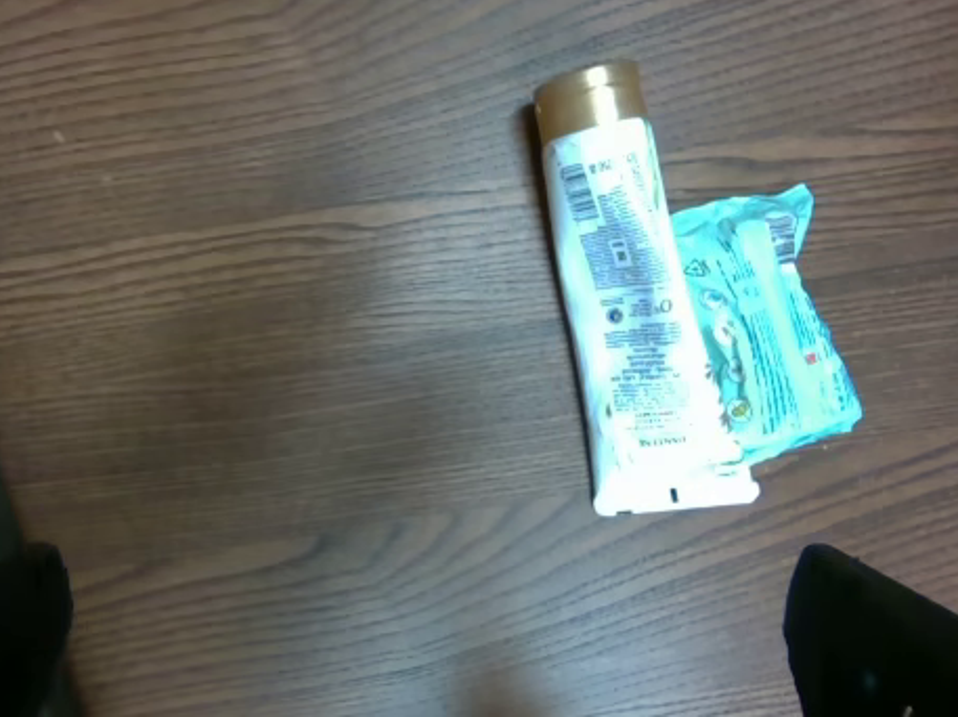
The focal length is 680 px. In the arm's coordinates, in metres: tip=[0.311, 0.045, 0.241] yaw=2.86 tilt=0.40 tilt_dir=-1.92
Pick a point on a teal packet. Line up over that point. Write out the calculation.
Teal packet: at (764, 328)
Where the gripper would land: (400, 380)
Gap right in the picture ≈ 0.170 m
Gap up in the picture ≈ 0.029 m
Picture right, in the arm's axes = (cos(yaw), sin(yaw)) = (cos(2.86), sin(2.86)) = (-0.961, 0.278)
Picture up, in the arm's axes = (-sin(yaw), cos(yaw)) = (-0.278, -0.961)
Move = gap right × picture right + gap up × picture up = 0.170 × (-0.961, 0.278) + 0.029 × (-0.278, -0.961) = (-0.171, 0.019) m
Goal = tip + move = (0.311, 0.045) + (-0.171, 0.019) = (0.140, 0.064) m
Length of the move = √((-0.171)² + 0.019²) = 0.172 m
Lined up to begin with (within 0.02 m)? 0.172 ≥ 0.02, so no
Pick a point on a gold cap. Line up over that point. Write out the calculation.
Gold cap: at (592, 101)
Where the gripper would land: (400, 380)
Gap right in the picture ≈ 0.082 m
Gap up in the picture ≈ 0.127 m
Picture right, in the arm's axes = (cos(yaw), sin(yaw)) = (cos(2.86), sin(2.86)) = (-0.961, 0.278)
Picture up, in the arm's axes = (-sin(yaw), cos(yaw)) = (-0.278, -0.961)
Move = gap right × picture right + gap up × picture up = 0.082 × (-0.961, 0.278) + 0.127 × (-0.278, -0.961) = (-0.114, -0.099) m
Goal = tip + move = (0.311, 0.045) + (-0.114, -0.099) = (0.197, -0.054) m
Length of the move = √((-0.114)² + (-0.099)²) = 0.151 m
Lined up to begin with (within 0.02 m)? 0.151 ≥ 0.02, so no
